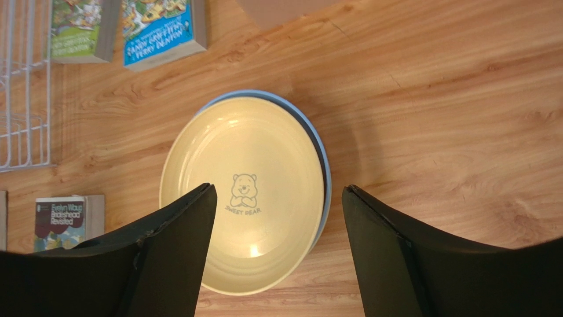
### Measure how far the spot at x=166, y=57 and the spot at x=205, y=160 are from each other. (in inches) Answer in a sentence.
As the crow flies, the spot at x=166, y=57 to the spot at x=205, y=160 is 6.6 in.

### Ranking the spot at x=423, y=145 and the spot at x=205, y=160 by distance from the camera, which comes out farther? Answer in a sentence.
Between the spot at x=423, y=145 and the spot at x=205, y=160, the greater distance from the camera belongs to the spot at x=205, y=160.

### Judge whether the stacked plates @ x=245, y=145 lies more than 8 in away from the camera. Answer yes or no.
yes

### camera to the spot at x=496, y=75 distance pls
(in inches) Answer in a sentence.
Along the camera's viewing axis, the spot at x=496, y=75 is 10.4 in out.

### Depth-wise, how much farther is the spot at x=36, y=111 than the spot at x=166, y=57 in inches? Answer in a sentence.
The spot at x=36, y=111 sits deeper in the scene than the spot at x=166, y=57, by 4.5 in.

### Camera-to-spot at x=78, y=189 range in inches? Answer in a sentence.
The camera sees the spot at x=78, y=189 at a depth of 17.8 in.

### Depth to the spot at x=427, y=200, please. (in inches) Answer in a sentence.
Relative to the camera, the spot at x=427, y=200 sits at a depth of 10.9 in.

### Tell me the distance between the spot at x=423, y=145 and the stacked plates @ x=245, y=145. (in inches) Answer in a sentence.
Between the spot at x=423, y=145 and the stacked plates @ x=245, y=145, the distance is 7.4 in.

